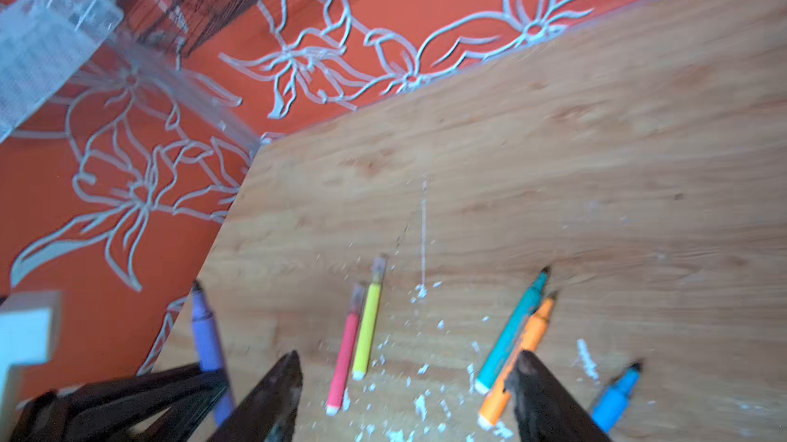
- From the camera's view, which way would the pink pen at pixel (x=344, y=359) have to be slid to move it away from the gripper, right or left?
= left
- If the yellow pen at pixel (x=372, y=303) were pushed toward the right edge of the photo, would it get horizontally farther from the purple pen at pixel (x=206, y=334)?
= yes
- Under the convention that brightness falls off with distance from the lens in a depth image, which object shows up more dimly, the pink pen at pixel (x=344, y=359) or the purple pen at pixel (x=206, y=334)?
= the pink pen
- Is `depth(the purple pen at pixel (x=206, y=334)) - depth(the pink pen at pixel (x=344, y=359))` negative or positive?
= negative
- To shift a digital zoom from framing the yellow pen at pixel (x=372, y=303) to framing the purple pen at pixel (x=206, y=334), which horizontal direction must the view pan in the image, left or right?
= left
